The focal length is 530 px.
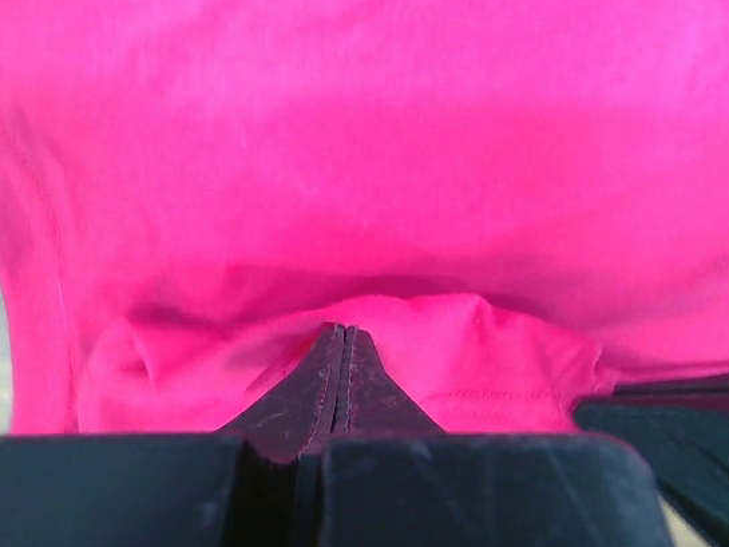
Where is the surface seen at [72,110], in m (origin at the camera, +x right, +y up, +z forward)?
(-0.113, 0.063, 0.203)

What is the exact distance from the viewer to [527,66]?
0.23 meters

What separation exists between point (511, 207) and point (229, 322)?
138mm

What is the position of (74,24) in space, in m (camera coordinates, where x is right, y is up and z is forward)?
(-0.109, 0.093, 0.196)

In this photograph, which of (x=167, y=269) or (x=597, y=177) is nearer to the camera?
(x=167, y=269)

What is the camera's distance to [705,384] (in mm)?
179

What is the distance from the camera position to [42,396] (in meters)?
0.23

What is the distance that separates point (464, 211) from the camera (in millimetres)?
237

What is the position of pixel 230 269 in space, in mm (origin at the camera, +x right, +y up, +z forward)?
(-57, 2, 225)

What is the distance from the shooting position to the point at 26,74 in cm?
19.8

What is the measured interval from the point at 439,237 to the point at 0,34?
0.618ft

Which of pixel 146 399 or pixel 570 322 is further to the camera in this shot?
pixel 570 322

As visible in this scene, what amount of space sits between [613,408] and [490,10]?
0.547 feet

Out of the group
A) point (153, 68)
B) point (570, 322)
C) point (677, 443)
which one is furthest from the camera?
point (570, 322)

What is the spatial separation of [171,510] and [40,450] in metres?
0.01

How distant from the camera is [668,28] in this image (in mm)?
236

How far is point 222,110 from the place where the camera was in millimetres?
211

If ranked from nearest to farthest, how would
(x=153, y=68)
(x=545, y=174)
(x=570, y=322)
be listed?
1. (x=153, y=68)
2. (x=545, y=174)
3. (x=570, y=322)

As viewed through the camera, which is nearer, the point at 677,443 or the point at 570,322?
the point at 677,443

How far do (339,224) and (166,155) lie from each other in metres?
0.07

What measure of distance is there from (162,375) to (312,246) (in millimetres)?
82

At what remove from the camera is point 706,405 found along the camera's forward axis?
0.551 feet

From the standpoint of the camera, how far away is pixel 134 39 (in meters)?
0.20
